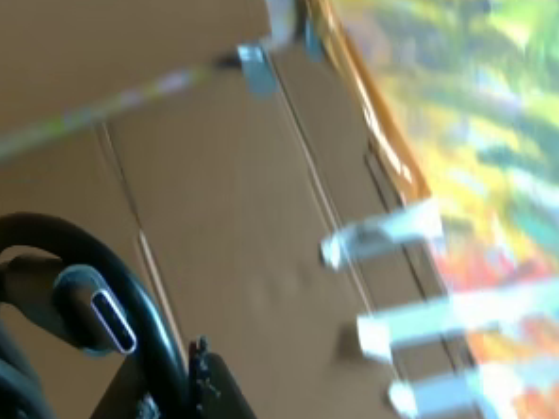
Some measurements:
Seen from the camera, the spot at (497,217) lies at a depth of 40in.
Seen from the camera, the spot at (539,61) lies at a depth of 41in.
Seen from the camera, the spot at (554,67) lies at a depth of 41in.
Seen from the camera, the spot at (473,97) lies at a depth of 41in.
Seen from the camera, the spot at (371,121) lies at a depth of 40in.
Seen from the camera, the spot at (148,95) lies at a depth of 41in.
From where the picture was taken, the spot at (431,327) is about 40in away.
